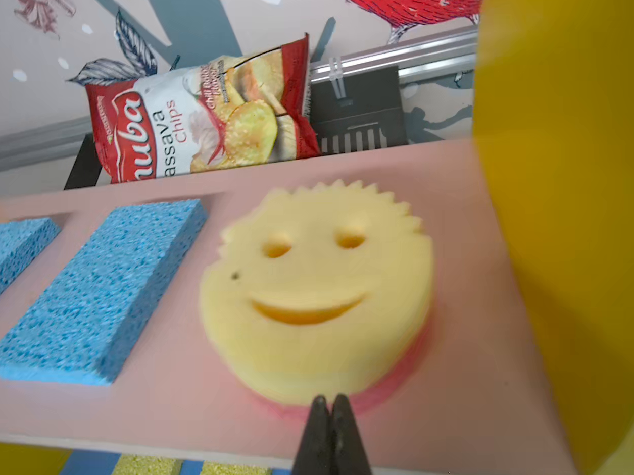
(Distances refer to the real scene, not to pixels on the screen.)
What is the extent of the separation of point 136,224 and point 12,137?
1.324 ft

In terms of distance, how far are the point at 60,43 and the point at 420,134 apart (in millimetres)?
485

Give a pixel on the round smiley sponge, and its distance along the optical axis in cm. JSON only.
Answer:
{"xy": [315, 286], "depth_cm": 13.8}

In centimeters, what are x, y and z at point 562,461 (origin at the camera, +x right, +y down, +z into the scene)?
(8.1, 6.9, 11.2)

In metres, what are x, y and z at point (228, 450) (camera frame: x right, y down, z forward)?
(-0.035, 0.080, 0.143)

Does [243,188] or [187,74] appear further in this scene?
[187,74]

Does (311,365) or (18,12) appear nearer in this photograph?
(311,365)

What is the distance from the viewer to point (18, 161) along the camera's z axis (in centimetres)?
50.3

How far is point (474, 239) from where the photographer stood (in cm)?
18.1

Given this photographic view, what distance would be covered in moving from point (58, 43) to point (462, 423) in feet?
1.888

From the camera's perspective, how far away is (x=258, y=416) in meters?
0.149

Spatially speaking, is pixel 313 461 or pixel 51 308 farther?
pixel 51 308

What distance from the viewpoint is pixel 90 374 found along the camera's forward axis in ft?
0.556

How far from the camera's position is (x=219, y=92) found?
34.2 cm

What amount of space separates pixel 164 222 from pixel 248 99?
16.1cm

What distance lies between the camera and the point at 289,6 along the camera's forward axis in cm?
38.1

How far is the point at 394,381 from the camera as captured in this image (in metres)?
0.144

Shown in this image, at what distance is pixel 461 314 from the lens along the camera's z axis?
155 mm
